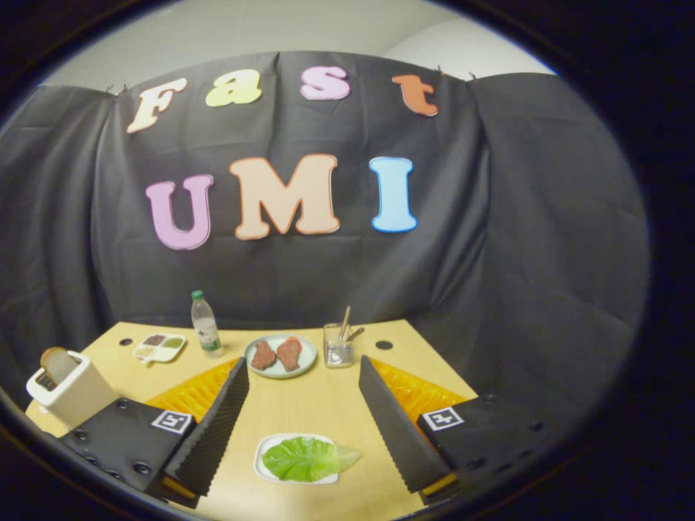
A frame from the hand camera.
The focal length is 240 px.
From the camera's viewpoint, the farther of the square black-and-white marker at <171, 421> and the spot at pixel <410, 163> is the spot at pixel <410, 163>.
From where the picture was taken, the spot at pixel <485, 200> is about seventy-nine centimetres away.
From where the picture was taken, the spot at pixel <434, 398> is about nine centimetres away.
From the lens, the spot at pixel <119, 296> is about sixty-three centimetres away.
Between the spot at pixel <135, 336> and the square black-and-white marker at <171, 421>, the distance is eighty-eight centimetres.
From the spot at pixel <447, 169> to the spot at pixel <119, 296> it is one hundred forty-four centimetres.
The camera sees the spot at pixel <229, 310> at a depth of seventy-nine centimetres.
The image puts the spot at pixel <135, 336> at a depth of fifty-four centimetres.
